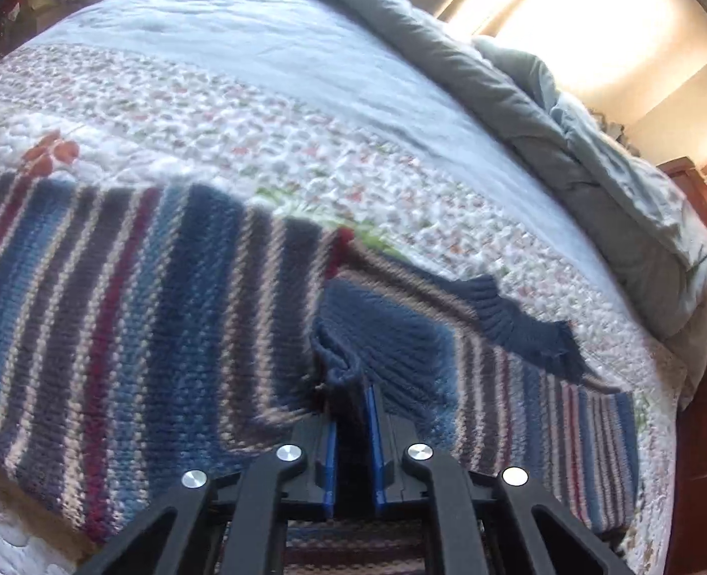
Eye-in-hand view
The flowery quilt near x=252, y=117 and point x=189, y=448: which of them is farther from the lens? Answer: the flowery quilt near x=252, y=117
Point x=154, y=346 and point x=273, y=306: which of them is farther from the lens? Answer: point x=273, y=306
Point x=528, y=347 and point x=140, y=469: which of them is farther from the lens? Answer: point x=528, y=347
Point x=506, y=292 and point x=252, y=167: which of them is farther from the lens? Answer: point x=506, y=292
